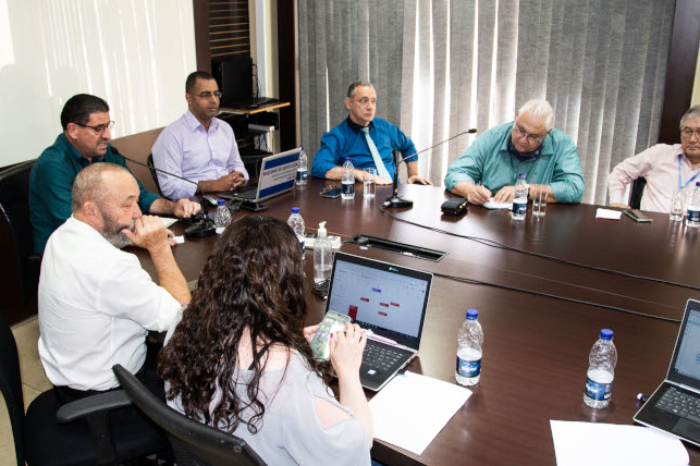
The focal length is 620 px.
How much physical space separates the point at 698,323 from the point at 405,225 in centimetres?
150

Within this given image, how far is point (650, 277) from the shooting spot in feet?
7.91

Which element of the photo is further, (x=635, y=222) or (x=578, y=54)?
(x=578, y=54)

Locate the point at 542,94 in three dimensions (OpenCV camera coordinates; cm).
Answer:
(144, -104, 466)

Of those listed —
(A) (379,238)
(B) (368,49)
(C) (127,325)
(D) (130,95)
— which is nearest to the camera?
(C) (127,325)

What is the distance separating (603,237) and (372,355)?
4.97 ft

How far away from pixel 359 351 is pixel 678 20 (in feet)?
12.1

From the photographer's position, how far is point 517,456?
1429 mm

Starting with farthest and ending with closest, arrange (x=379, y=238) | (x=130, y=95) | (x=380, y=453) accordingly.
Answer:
(x=130, y=95) → (x=379, y=238) → (x=380, y=453)

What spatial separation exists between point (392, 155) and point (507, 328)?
7.94ft

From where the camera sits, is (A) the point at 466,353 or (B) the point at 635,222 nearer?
(A) the point at 466,353

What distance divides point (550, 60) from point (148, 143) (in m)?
3.01

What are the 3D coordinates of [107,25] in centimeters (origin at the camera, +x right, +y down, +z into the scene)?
(-160, -137, 406)

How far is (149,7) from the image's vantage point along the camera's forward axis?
4.40m

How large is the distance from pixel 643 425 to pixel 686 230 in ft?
5.51

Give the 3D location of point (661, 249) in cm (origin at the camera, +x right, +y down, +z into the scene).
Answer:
(133, 7, 269)

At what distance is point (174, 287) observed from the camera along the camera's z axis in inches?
84.9

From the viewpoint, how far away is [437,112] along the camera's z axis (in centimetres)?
514

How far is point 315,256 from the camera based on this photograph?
251 centimetres

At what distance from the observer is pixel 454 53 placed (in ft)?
16.2

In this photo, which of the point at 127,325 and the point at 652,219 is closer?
the point at 127,325

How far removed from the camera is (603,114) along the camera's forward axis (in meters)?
4.49

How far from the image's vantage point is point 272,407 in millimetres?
1250
